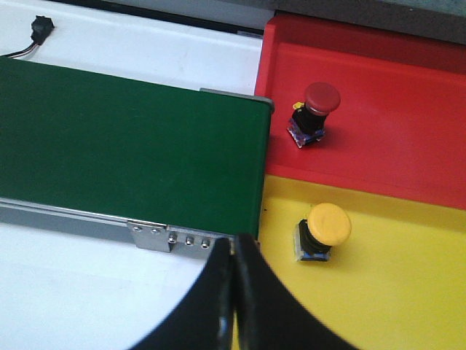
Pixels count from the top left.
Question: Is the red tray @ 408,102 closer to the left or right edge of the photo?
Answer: right

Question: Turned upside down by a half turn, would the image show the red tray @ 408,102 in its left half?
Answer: yes

